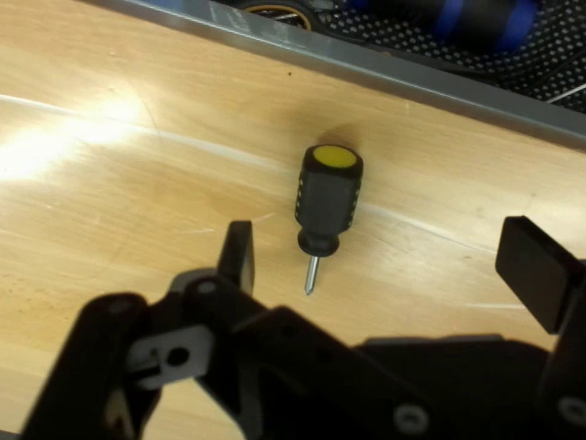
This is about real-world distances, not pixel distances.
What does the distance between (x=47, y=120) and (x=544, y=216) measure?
1.083ft

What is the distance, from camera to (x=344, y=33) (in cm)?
35.1

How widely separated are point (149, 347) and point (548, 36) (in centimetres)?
35.8

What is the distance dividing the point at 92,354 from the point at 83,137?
0.796 feet

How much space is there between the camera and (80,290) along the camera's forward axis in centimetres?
35.5

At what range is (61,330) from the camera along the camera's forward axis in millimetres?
379

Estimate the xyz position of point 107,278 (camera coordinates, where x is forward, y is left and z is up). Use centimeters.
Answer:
(34.6, 14.0, -4.4)

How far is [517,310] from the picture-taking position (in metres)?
0.335

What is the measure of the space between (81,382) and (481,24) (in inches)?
13.52

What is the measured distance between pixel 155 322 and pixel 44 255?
0.929ft

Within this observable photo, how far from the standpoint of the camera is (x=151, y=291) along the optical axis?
0.350 m

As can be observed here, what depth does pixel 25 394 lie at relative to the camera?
426 mm

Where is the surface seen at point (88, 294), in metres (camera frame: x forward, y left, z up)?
(0.355, 0.158, -0.058)

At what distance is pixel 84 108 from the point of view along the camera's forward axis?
289mm

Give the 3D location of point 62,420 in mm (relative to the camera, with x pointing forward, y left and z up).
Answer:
(75, 38, -33)

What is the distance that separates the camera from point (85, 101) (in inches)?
11.27

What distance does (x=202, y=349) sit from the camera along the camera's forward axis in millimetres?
106
